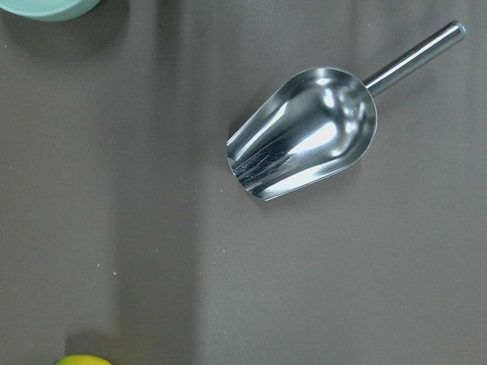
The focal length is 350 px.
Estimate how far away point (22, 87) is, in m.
0.36
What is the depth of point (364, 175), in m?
0.36
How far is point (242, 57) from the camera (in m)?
0.36
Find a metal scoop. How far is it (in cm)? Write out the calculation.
Pixel: (315, 127)
Opposite edges: (315, 68), (375, 129)
Size in pixels = √((375 − 315)² + (129 − 68)²) = 86 px
Real size ≈ 7.7 cm
Depth = focal length × real size / size in pixels = 350 × 7.7 / 86 = 31.3 cm
